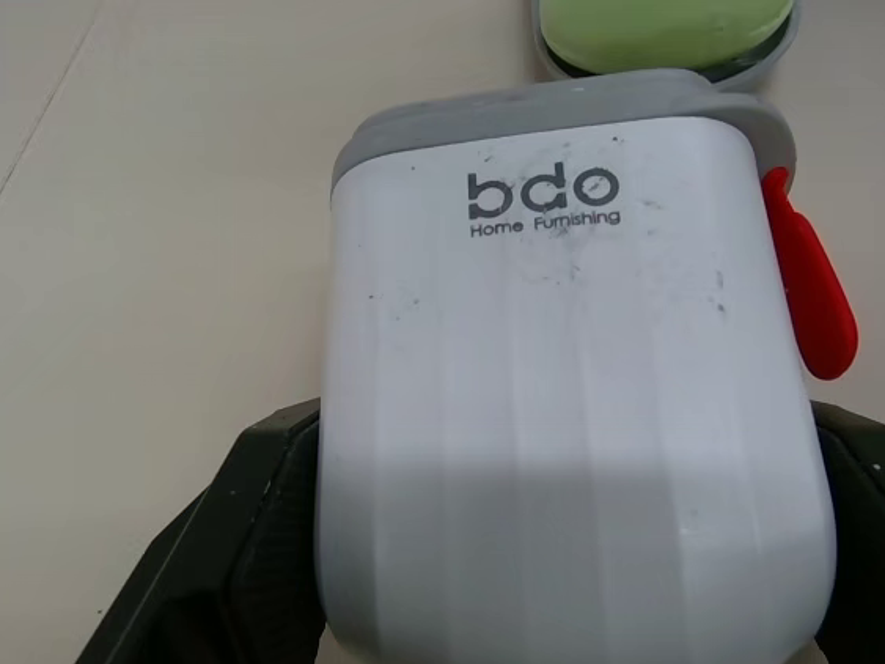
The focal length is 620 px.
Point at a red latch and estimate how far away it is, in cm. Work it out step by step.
Location: (811, 290)
Endpoints: (779, 166), (839, 377)
Apparent size = √((839 − 779)² + (377 − 166)²) = 219 px
Real size ≈ 3.3 cm
Depth = focal length × real size ÷ apparent size = 620 × 3.3 ÷ 219 = 9.3 cm
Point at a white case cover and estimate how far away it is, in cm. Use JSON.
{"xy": [568, 395], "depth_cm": 6.7}
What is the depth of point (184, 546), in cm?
6.2
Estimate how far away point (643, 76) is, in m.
0.09
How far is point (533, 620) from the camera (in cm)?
6.2
